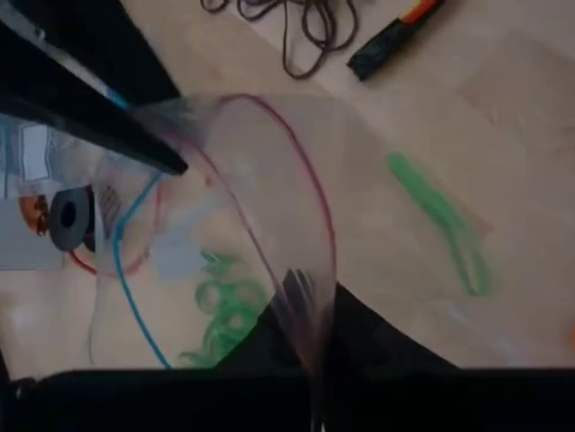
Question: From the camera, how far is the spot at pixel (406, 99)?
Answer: around 24 cm

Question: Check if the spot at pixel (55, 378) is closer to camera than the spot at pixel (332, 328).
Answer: yes

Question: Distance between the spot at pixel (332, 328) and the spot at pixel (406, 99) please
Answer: around 19 cm

